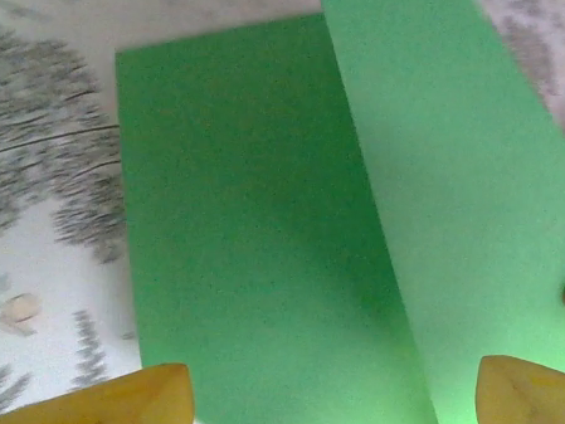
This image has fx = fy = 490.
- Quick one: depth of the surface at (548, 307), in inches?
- about 4.4 in
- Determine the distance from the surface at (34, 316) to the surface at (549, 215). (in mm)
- about 140 mm
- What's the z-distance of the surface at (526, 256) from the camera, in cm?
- about 10.5 cm
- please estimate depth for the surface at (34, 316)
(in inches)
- about 5.8 in
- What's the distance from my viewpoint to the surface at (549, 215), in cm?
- about 10.2 cm
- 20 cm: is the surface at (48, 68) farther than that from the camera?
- no
